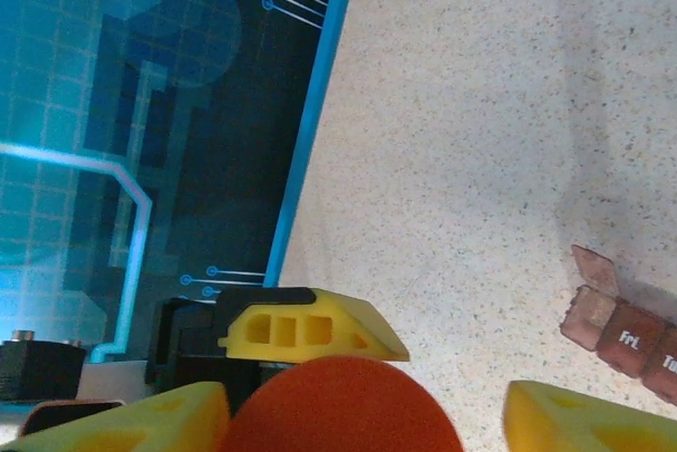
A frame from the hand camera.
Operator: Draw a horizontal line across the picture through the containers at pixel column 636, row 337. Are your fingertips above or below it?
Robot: below
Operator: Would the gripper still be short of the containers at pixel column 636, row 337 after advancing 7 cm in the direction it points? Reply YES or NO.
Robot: YES
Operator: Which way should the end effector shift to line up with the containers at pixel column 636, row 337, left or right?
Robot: right
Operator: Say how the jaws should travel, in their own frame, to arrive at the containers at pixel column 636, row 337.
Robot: right 16.5 cm / down 9.5 cm / forward 14.0 cm
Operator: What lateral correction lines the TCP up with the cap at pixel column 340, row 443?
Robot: left 0.5 cm
